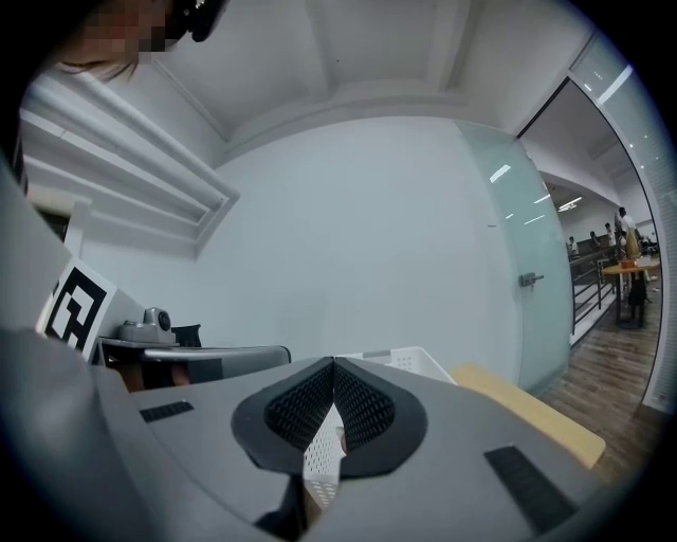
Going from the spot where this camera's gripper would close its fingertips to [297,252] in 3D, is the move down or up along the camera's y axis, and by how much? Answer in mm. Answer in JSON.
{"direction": "up", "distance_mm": 203}

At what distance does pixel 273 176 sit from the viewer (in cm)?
103.8

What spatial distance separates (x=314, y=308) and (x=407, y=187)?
3.138 feet

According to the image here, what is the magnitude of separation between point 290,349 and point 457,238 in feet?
4.108

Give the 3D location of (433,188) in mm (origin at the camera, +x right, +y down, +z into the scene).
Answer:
(624, -571, 877)

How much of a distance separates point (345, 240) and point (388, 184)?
47.0 centimetres

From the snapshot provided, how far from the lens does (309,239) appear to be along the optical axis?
96.6 centimetres

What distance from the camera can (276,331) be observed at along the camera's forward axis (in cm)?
95.9

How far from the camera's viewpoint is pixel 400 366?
402 mm

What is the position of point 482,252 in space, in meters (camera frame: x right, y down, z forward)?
(0.927, -0.155, 0.810)

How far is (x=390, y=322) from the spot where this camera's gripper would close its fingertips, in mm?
850

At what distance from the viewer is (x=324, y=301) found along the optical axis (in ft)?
3.052

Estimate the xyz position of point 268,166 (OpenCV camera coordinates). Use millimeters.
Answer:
(-538, -860, 1054)

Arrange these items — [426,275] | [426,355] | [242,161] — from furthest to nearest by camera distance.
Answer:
[242,161] > [426,275] > [426,355]

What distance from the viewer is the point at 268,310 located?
3.201 ft

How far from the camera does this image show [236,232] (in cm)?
105.1

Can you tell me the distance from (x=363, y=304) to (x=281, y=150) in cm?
131.0

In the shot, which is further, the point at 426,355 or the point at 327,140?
the point at 327,140

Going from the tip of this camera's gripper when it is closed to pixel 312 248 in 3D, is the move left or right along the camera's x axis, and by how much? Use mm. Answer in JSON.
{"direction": "left", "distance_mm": 142}

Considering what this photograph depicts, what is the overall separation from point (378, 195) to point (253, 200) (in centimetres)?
88.8

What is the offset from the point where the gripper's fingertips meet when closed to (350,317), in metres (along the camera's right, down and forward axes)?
(0.084, 0.179, 0.797)

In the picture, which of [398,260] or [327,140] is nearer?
[398,260]

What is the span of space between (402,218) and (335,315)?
704 millimetres

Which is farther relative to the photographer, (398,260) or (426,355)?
(398,260)

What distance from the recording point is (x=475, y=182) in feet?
2.734

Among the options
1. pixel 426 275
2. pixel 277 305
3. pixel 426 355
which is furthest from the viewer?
pixel 277 305

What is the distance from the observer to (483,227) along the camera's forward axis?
815mm
